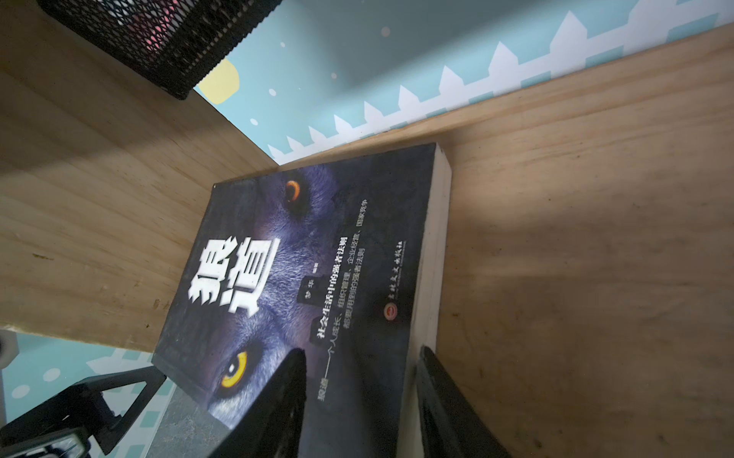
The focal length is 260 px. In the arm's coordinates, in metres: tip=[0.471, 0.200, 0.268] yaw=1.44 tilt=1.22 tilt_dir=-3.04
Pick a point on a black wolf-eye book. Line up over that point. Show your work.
Black wolf-eye book: pixel (302, 254)
Going straight down, the gripper lands at: (369, 369)
Offset right in the picture ≈ -0.038 m
Offset up in the picture ≈ 0.059 m
Picture right, in the arm's axes = (cos(yaw), sin(yaw)) = (cos(1.44), sin(1.44)) = (0.130, 0.991)
Picture up, in the arm's axes = (-sin(yaw), cos(yaw)) = (-0.991, 0.130)
Move = offset right · picture right + offset up · picture up = -0.038 · (0.130, 0.991) + 0.059 · (-0.991, 0.130) = (-0.063, -0.030) m
Goal = tip + move = (0.471, 0.200) + (-0.063, -0.030) = (0.408, 0.170) m
Distance to move = √((-0.063)² + (-0.030)²) = 0.070 m
Already lined up (within 0.02 m)? 0.070 ≥ 0.02, so no
